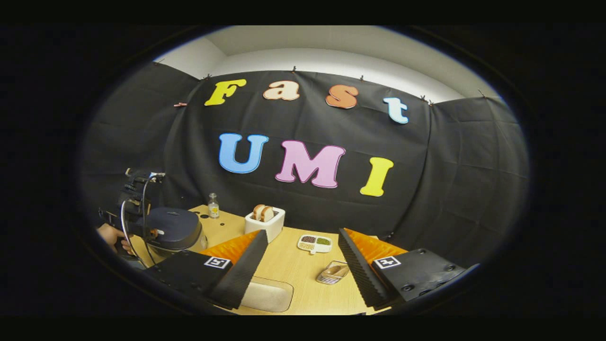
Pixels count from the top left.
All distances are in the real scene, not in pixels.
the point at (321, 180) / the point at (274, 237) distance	17.3 in.
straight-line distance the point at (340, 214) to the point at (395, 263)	33.7 in.
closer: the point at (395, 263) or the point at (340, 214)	The point at (395, 263).
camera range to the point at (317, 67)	34.1 in.
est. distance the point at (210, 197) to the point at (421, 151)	55.7 in.
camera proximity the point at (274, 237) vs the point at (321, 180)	The point at (274, 237).
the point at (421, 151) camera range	31.0 in.
